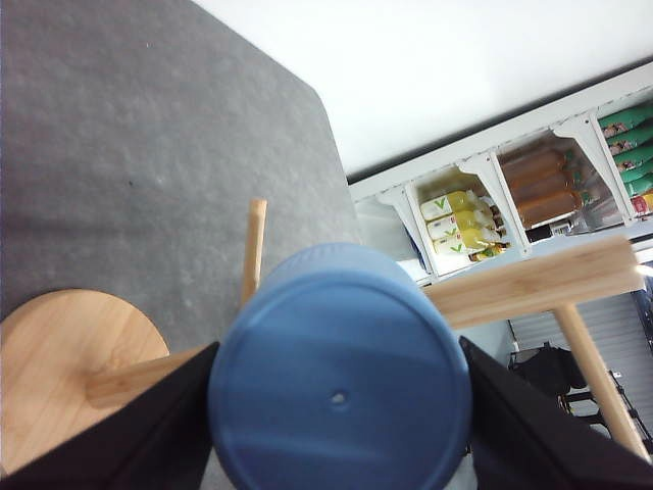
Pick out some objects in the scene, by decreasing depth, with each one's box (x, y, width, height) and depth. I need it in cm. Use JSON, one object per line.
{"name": "yellow bottle", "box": [434, 228, 67, 27], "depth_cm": 186.6}
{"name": "yellow bottle", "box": [426, 209, 69, 31], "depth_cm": 181.3}
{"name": "yellow bottle", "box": [420, 190, 59, 32], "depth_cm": 180.4}
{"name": "brown bottle", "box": [517, 190, 74, 39], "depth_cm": 169.8}
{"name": "brown bottle", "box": [502, 149, 70, 40], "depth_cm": 168.9}
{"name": "brown bottle", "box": [510, 170, 71, 35], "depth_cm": 164.7}
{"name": "green bottle", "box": [599, 105, 54, 33], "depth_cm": 152.6}
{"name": "green bottle", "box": [607, 125, 46, 30], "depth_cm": 152.5}
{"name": "white shelf", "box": [350, 63, 303, 219], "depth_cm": 149.3}
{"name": "wooden mug rack", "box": [2, 199, 648, 274], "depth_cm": 31.4}

